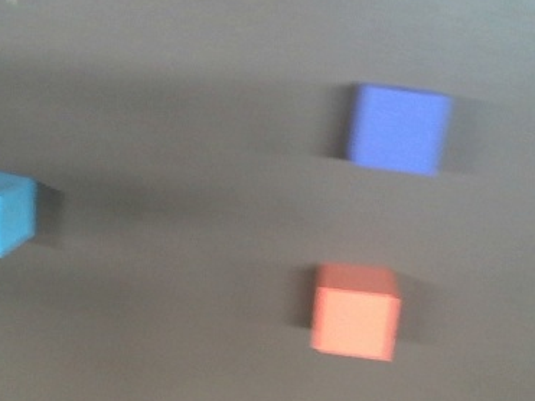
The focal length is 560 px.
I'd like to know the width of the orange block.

Best guess: 7 centimetres.

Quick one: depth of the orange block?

Depth: 47 centimetres.

